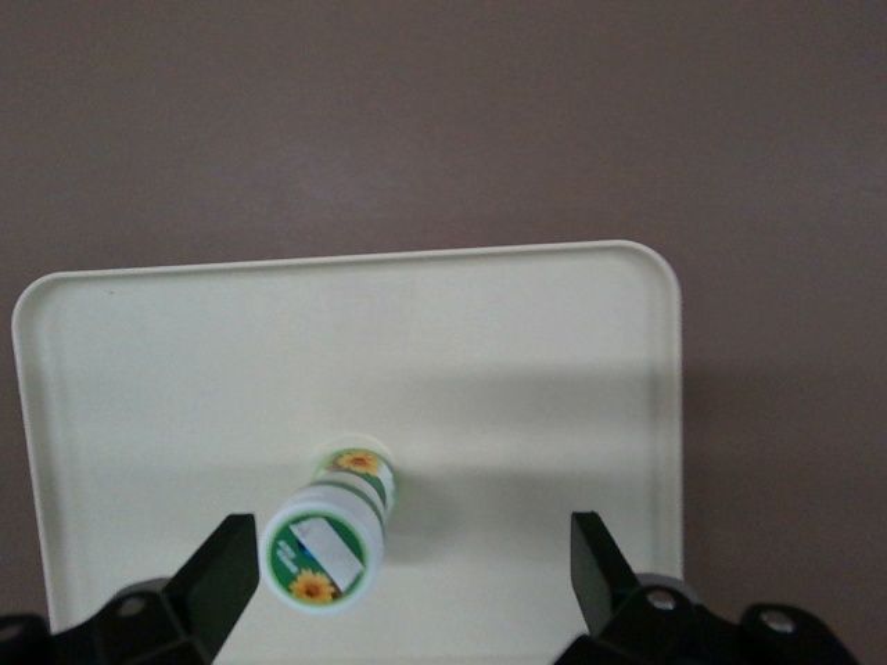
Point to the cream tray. (527, 360)
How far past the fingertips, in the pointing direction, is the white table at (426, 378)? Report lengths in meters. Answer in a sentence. This photo doesn't show any white table.
